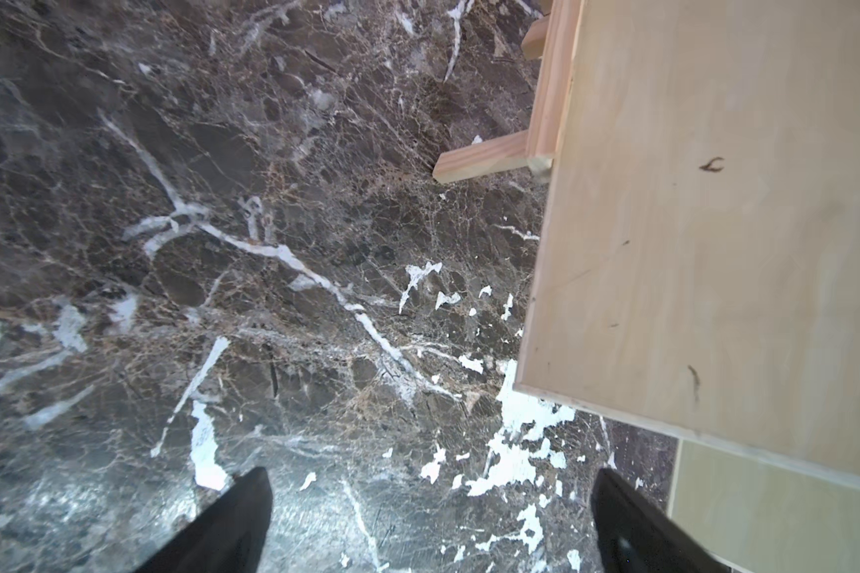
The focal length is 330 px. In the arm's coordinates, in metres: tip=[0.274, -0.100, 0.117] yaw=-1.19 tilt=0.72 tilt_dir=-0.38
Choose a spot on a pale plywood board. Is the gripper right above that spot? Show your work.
Pale plywood board: pixel (743, 275)
Where the gripper would land: (329, 396)
Gap right in the picture ≈ 0.098 m
Gap up in the picture ≈ 0.058 m
Picture right, in the arm's axes = (cos(yaw), sin(yaw)) = (cos(-1.19), sin(-1.19)) = (0.372, -0.928)
Picture up, in the arm's axes = (-sin(yaw), cos(yaw)) = (0.928, 0.372)
Move = gap right · picture right + gap up · picture up = 0.098 · (0.372, -0.928) + 0.058 · (0.928, 0.372) = (0.090, -0.069) m
Target = tip + move = (0.274, -0.100) + (0.090, -0.069) = (0.364, -0.169) m
Distance to move = √(0.090² + (-0.069)²) = 0.113 m
Lined up (within 0.02 m)? 0.113 ≥ 0.02, so no
